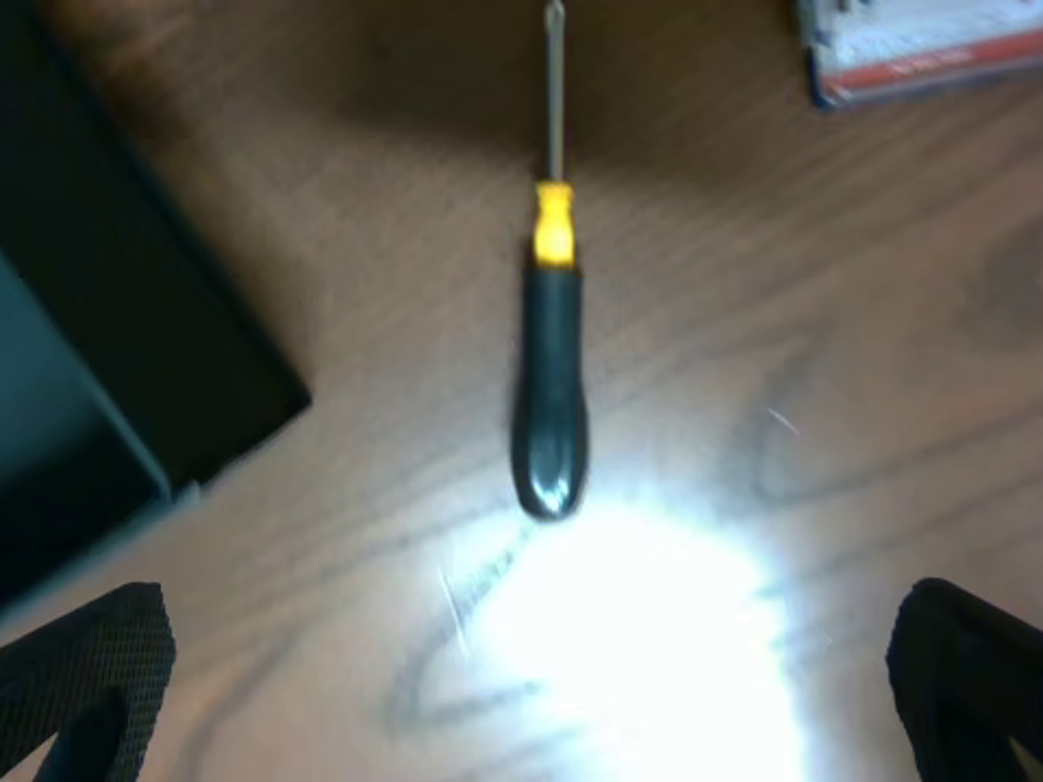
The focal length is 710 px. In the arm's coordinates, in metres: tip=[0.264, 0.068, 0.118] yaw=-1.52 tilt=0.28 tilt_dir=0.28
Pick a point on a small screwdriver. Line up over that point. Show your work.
Small screwdriver: pixel (553, 411)
Spot straight below the gripper: (527, 447)
Error right in the picture ≈ 0.008 m
Error up in the picture ≈ 0.012 m
Picture right, in the arm's axes = (cos(yaw), sin(yaw)) = (cos(-1.52), sin(-1.52)) = (0.051, -0.999)
Picture up, in the arm's axes = (-sin(yaw), cos(yaw)) = (0.999, 0.051)
Move = error right × picture right + error up × picture up = 0.008 × (0.051, -0.999) + 0.012 × (0.999, 0.051) = (0.012, -0.007) m
Target = tip + move = (0.264, 0.068) + (0.012, -0.007) = (0.276, 0.061) m
Distance to move = √(0.012² + (-0.007)²) = 0.014 m
Lined up already (within 0.02 m)? 0.014 < 0.02, so yes
